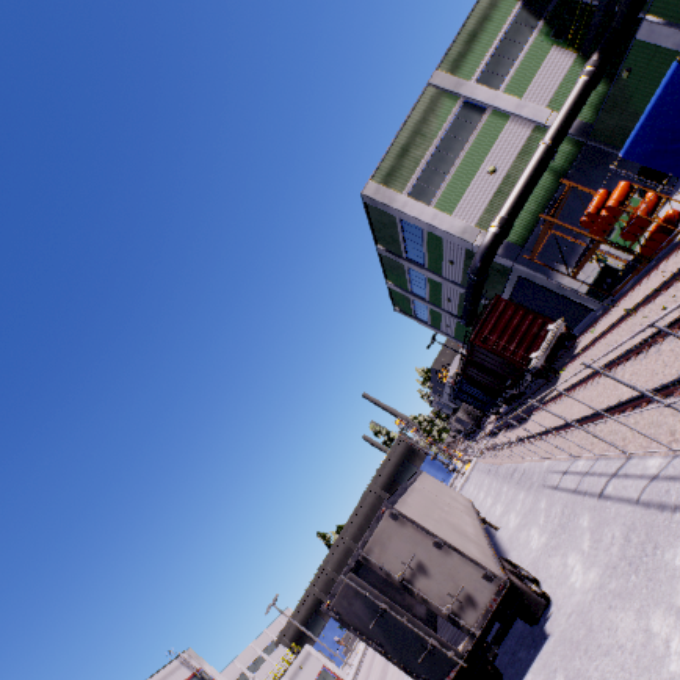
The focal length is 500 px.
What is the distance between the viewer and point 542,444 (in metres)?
19.7

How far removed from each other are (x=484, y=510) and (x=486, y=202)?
17520 millimetres

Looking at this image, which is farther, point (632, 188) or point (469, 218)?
point (469, 218)

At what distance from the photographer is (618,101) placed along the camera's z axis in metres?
26.6

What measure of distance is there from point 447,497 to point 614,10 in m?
30.3

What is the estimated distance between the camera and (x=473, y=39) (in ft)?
108

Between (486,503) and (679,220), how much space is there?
16971 millimetres

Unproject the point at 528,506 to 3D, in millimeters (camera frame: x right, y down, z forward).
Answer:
(6705, 6026, 17948)

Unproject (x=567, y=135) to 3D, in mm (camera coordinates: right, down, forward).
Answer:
(12825, -11433, 30243)

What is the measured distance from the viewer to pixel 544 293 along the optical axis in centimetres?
3165

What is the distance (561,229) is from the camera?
29066 mm

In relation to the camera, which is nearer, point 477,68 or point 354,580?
point 354,580

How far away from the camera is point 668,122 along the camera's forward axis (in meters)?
15.1

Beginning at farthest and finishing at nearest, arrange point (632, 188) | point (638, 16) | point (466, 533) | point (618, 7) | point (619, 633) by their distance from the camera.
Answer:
point (638, 16)
point (618, 7)
point (632, 188)
point (466, 533)
point (619, 633)

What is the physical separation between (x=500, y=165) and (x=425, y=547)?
26.0m

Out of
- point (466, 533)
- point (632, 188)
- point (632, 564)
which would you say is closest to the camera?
point (632, 564)

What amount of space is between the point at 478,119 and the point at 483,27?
6.15 m

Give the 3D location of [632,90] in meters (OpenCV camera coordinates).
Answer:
(13.77, -11.71, 25.66)

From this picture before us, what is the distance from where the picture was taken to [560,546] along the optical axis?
12324 millimetres

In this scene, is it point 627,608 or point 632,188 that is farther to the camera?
point 632,188

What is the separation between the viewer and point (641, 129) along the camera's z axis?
15.8m

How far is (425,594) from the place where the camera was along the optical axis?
10.0 m

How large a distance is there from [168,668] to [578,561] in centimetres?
4897
